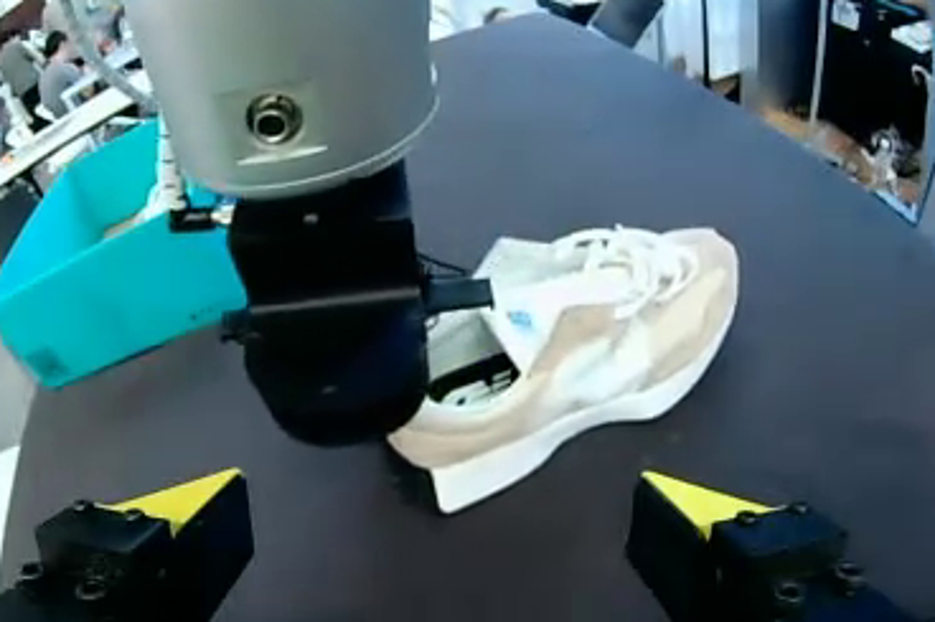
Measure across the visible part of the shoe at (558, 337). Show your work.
True size ~ 12.7 cm
Opposite edges: (512, 240), (599, 423)
Size in pixels = sqrt((599 - 512)**2 + (423 - 240)**2) = 203 px
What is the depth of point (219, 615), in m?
0.29
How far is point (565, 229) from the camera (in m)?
0.51
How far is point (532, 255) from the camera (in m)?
0.33
